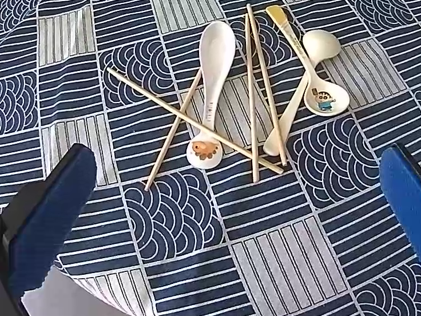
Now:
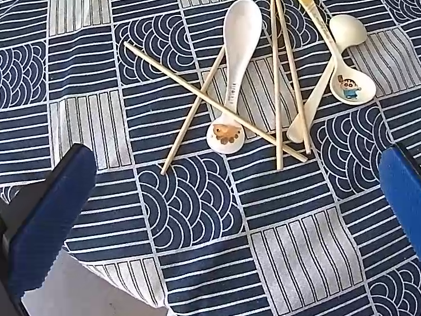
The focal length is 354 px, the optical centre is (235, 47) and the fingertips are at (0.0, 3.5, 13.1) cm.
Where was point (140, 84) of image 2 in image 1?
[124, 108]
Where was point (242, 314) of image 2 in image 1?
out of view
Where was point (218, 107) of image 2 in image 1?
[197, 125]
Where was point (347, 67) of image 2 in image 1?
[321, 80]
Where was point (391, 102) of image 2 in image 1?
[367, 112]
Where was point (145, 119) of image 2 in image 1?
[128, 140]
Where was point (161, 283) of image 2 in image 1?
[148, 292]
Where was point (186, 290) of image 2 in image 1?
[172, 299]
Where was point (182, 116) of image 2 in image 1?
[163, 135]
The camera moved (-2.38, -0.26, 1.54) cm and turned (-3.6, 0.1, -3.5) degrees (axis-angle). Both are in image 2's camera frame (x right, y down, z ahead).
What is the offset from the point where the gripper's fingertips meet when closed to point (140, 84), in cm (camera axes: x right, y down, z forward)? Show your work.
Match in image 1: (124, 108)
Lens distortion: too large to triangulate
Estimated depth ≈ 30.9 cm
Right of the camera ≈ -8.6 cm
Down from the camera ≈ 3.3 cm
From the fingertips = (right, down, depth) − fingertips = (-8.6, 3.3, 30.9) − (0.0, 3.5, 13.1) = (-8.6, -0.2, 17.8) cm
Between the fingers? no
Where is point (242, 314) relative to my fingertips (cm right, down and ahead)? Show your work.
Match in image 1: out of view, so can't triangulate
Estimated depth ≈ 20.4 cm
Right of the camera ≈ 0.5 cm
Down from the camera ≈ 19.5 cm
From the fingertips = (right, down, depth) − fingertips = (0.5, 19.5, 20.4) − (0.0, 3.5, 13.1) = (0.5, 16.0, 7.3) cm
Between the fingers? no
